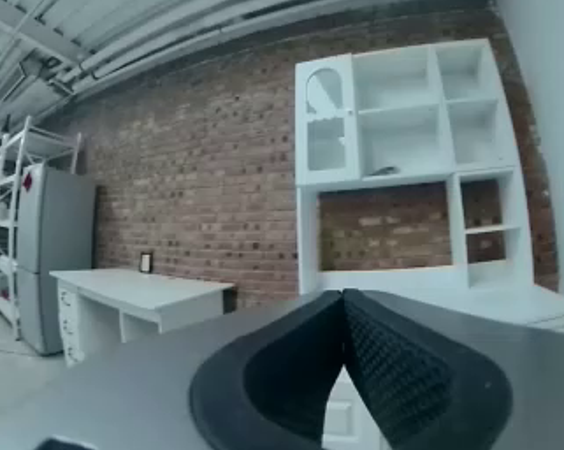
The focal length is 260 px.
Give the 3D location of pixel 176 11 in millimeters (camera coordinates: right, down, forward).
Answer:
(-830, -1439, 1492)

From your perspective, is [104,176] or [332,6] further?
[104,176]

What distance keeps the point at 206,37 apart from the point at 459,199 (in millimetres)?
2067

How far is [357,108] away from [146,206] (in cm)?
177.7

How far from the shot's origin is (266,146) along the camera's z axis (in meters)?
1.662

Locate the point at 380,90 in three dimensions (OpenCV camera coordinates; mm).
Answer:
(540, -756, 1290)

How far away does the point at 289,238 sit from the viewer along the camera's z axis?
1590mm

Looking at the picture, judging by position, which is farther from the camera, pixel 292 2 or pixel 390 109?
pixel 292 2

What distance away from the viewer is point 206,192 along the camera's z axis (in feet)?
6.052

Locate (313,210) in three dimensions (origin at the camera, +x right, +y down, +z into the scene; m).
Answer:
(0.166, -0.078, 1.416)

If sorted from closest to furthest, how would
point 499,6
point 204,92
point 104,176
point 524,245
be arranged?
1. point 524,245
2. point 499,6
3. point 204,92
4. point 104,176

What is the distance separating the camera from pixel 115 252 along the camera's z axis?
2.251m

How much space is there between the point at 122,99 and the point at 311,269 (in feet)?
8.132

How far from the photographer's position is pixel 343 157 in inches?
44.67

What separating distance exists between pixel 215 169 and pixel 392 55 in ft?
4.397

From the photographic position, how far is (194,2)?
1.421 meters

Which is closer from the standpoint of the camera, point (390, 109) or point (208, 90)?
point (390, 109)

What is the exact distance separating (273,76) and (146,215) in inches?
56.68

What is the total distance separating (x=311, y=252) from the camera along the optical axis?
1360 mm

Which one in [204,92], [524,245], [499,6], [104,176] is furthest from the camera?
[104,176]

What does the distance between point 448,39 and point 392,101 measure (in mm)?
624

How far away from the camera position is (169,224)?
198.2 cm

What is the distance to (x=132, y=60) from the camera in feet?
6.653
